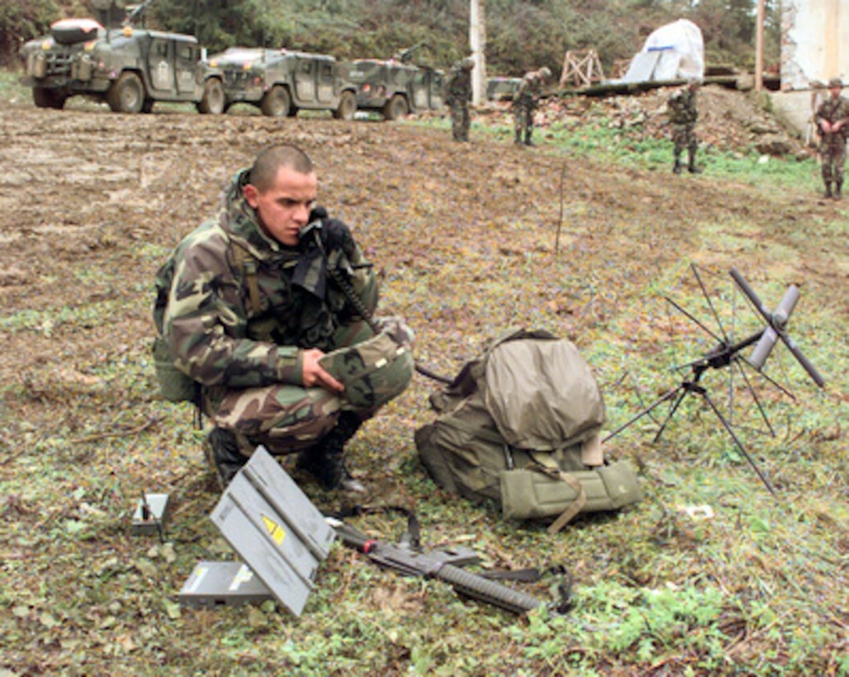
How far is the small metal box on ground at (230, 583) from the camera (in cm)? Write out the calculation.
Endpoints: (177, 593), (270, 594)
Real span ≈ 27.4 cm
Span in pixels = sqrt((270 - 177)^2 + (594 - 593)^2) = 93 px
Focal length ≈ 920 px
Distance = focal length * real span / span in pixels = 920 * 27.4 / 93 = 271.1 cm
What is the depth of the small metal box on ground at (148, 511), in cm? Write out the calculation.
Endpoints: (150, 493), (150, 534)
Real span ≈ 14.1 cm
Span in pixels = 534 - 493 = 41 px
Distance = focal length * real span / span in pixels = 920 * 14.1 / 41 = 316.4 cm
